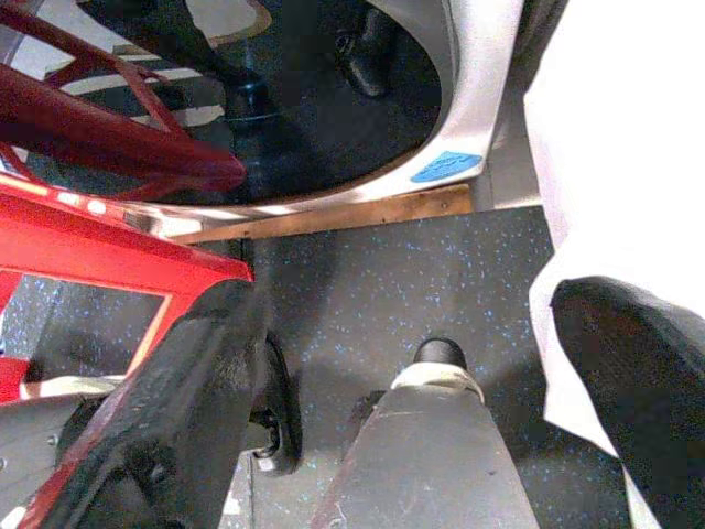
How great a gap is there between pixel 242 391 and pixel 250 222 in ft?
2.442

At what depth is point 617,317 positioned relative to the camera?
8.0 centimetres

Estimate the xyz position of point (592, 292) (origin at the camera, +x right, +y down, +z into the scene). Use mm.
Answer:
(48, 6, 88)

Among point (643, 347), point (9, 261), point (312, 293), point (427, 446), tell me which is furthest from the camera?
point (312, 293)

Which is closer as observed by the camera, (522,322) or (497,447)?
(497,447)

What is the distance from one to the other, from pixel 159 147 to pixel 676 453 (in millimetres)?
607

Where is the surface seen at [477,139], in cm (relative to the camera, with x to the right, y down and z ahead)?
(15.6, -15.2, 55.6)

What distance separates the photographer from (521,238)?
0.608m

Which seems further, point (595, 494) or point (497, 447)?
point (595, 494)

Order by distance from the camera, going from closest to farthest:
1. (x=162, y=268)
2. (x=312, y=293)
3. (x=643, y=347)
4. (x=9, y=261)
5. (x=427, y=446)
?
(x=643, y=347), (x=427, y=446), (x=9, y=261), (x=162, y=268), (x=312, y=293)

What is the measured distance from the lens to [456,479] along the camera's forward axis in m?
0.142

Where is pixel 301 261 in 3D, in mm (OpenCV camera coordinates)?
(-79, 2, 678)

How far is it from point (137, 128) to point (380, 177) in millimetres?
311

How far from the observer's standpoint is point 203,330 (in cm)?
7.1

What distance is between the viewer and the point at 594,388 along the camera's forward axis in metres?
0.091

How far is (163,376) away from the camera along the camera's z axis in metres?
0.062

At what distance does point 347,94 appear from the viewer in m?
0.594

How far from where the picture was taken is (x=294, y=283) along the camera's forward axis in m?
0.675

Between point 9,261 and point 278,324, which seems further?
point 278,324

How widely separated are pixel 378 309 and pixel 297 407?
187 millimetres

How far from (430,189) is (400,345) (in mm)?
261

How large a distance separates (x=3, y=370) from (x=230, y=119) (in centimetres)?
57.8

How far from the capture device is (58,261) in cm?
43.9
